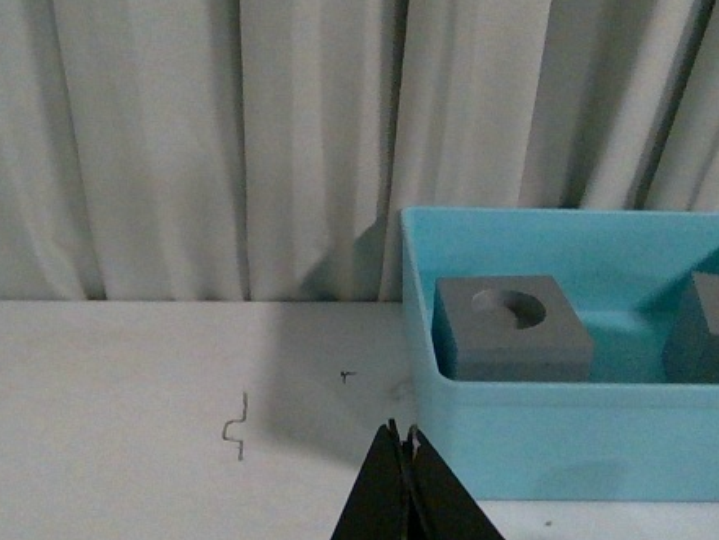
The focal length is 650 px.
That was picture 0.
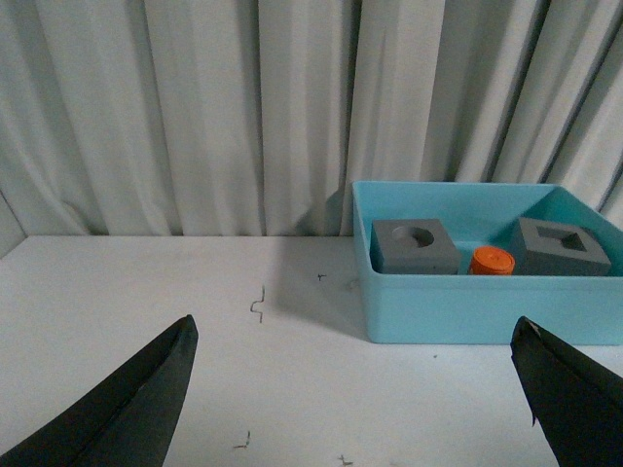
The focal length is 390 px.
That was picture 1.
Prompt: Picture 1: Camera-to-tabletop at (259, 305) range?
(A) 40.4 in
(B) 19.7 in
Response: (B) 19.7 in

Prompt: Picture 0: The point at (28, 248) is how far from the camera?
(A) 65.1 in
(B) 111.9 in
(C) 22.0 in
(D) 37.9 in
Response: (C) 22.0 in

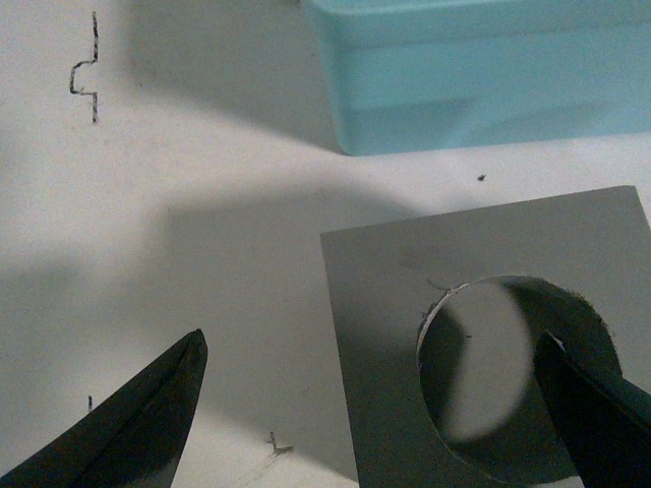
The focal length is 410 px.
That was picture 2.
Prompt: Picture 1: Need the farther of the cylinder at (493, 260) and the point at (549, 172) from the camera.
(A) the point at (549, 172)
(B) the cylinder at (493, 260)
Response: (A) the point at (549, 172)

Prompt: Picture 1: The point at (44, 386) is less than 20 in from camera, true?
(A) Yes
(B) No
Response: (A) Yes

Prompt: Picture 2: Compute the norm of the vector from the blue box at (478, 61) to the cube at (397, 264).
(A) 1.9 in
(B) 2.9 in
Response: (B) 2.9 in

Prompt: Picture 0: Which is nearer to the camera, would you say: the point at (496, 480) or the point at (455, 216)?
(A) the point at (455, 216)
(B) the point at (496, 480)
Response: (B) the point at (496, 480)

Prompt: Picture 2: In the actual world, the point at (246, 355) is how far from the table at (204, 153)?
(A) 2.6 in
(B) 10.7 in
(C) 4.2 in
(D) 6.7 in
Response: (C) 4.2 in

